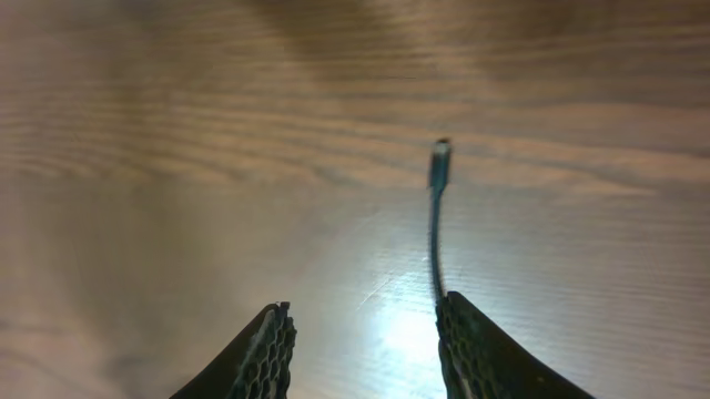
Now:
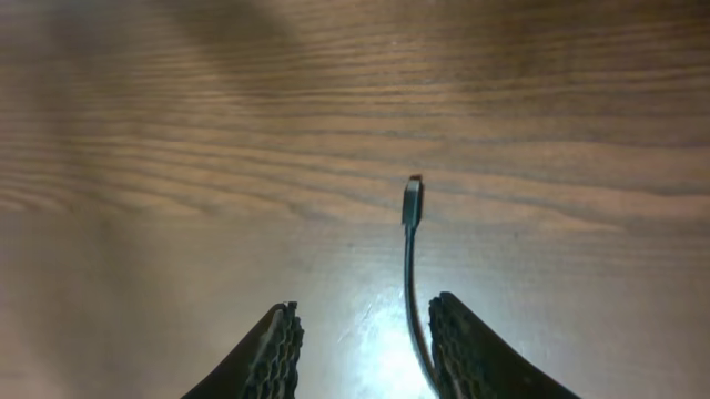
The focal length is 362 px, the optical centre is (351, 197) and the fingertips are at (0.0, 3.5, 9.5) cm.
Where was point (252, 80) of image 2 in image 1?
[289, 43]
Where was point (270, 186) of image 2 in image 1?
[296, 152]
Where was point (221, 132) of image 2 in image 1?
[251, 98]
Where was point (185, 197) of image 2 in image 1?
[212, 163]
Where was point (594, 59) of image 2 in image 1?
[635, 13]
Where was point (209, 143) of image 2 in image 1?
[238, 109]
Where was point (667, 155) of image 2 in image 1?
out of view
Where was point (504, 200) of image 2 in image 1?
[532, 162]
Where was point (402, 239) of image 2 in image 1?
[427, 204]
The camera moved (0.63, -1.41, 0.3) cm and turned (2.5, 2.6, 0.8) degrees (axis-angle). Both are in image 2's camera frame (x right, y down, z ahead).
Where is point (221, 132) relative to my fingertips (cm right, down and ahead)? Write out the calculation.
Same point in image 1: (251, 98)
Lens distortion: small
With the camera's turn undone = (251, 98) rotated by (-2.5, -2.6, -0.8) degrees = (233, 115)
Parallax in y = 115 - 132 = -17 px
Pixels from centre = 115 - 197 = -82 px
Depth = (focal length · move down - pixels from centre · move ahead) / parallax = (362 · (-1.41) - (-82) · 0.3) / (-17) = (-510.42 - (-24.6)) / (-17) = -485.82 / (-17) = 28.6 cm
Right of the camera = (x - centre x) · depth / focal length = (221 - 351) · 28.6 / 362 = -10.3 cm
Down from the camera = (y - centre y) · depth / focal length = (132 - 197) · 28.6 / 362 = -5.1 cm
Offset = (right, down, depth) - fingertips = (-10.3, -5.1, 28.6) - (0.0, 3.5, 9.5) = (-10.3, -8.6, 19.1) cm
Between the fingers? no
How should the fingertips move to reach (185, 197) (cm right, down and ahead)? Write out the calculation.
Same point in image 1: (212, 163)
Lens distortion: small
With the camera's turn undone = (212, 163) rotated by (-2.5, -2.6, -0.8) degrees = (193, 180)
Parallax in y = 180 - 197 = -17 px
Pixels from centre = 180 - 197 = -17 px
Depth = (focal length · move down - pixels from centre · move ahead) / parallax = (362 · (-1.41) - (-17) · 0.3) / (-17) = (-510.42 - (-5.1)) / (-17) = -505.32 / (-17) = 29.7 cm
Right of the camera = (x - centre x) · depth / focal length = (185 - 351) · 29.7 / 362 = -13.6 cm
Down from the camera = (y - centre y) · depth / focal length = (197 - 197) · 29.7 / 362 = 0.0 cm
Offset = (right, down, depth) - fingertips = (-13.6, 0.0, 29.7) - (0.0, 3.5, 9.5) = (-13.6, -3.5, 20.2) cm
Between the fingers? no
